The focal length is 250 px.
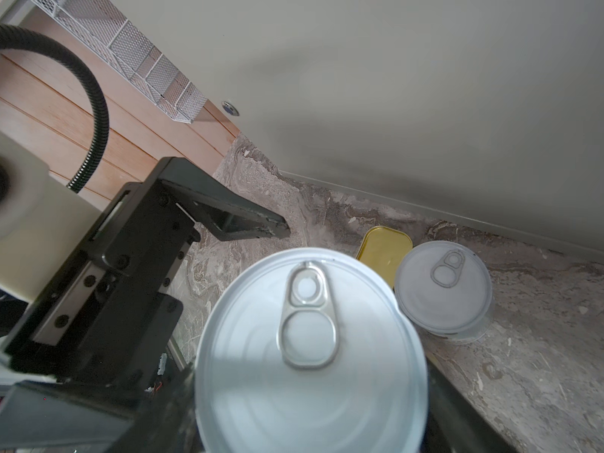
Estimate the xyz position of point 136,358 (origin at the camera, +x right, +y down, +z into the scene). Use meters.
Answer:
(-0.097, 0.072, 0.150)

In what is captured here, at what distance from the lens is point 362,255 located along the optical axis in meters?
0.287

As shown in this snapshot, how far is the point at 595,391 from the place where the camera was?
186 millimetres

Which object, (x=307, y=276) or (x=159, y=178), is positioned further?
(x=159, y=178)

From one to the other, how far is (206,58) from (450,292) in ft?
1.055

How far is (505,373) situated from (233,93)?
0.385m

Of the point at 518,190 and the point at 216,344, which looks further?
the point at 518,190

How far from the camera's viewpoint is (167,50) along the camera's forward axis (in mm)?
302

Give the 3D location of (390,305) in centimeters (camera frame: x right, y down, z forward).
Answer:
(2.9, 2.5, 8.4)

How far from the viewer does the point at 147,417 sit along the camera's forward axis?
0.066 m

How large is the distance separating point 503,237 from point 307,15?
0.861 ft

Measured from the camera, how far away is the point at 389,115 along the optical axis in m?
0.194

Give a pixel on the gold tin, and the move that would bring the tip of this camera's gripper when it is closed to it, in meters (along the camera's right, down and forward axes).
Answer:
(384,251), offset (0.089, -0.024, 0.178)

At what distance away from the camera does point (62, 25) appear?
1.508 feet

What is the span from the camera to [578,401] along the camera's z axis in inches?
7.43

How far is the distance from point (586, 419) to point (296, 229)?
0.352 meters

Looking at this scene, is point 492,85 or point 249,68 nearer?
point 492,85

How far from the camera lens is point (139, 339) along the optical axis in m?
0.153
